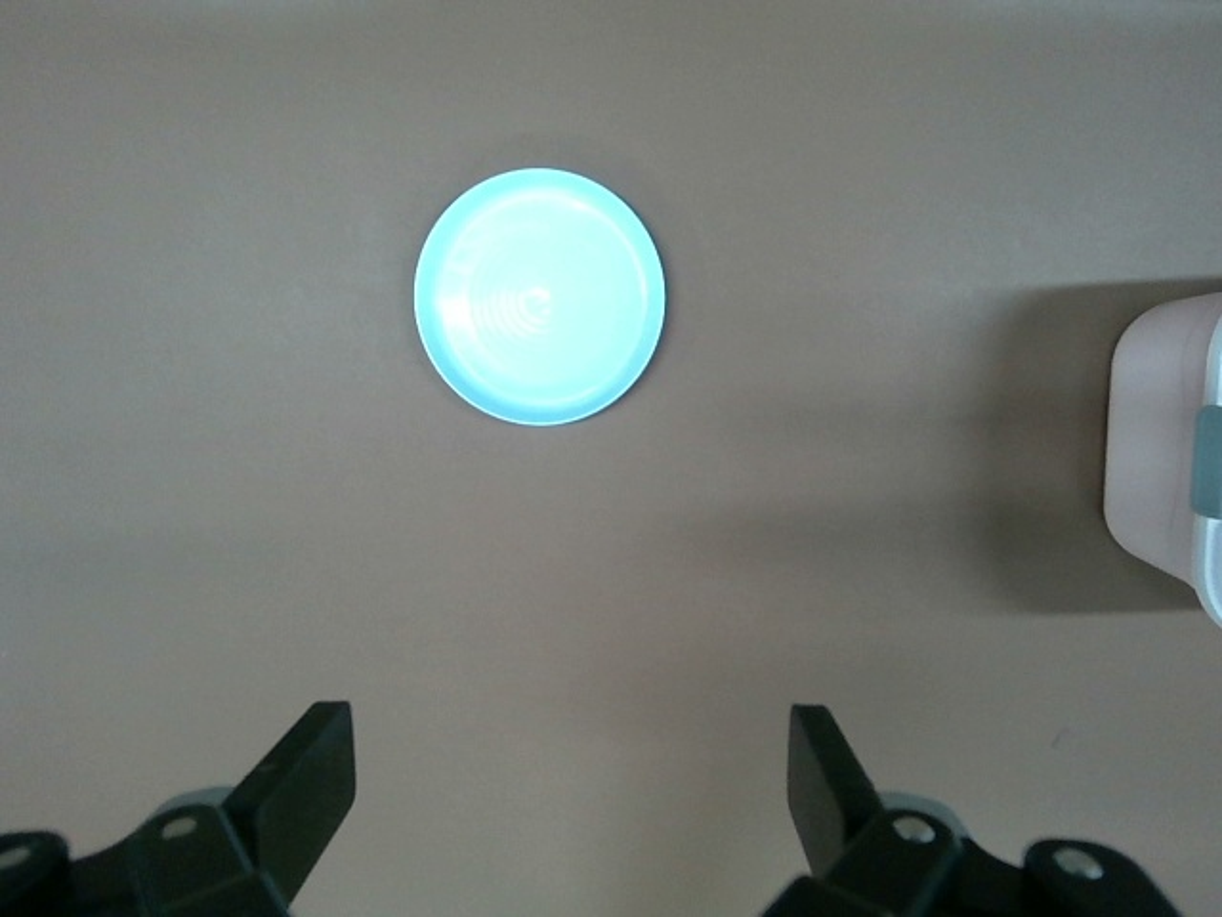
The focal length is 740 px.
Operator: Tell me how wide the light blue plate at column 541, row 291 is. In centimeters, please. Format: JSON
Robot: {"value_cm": 18.5}
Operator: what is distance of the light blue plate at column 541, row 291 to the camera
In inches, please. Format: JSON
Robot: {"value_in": 22.0}
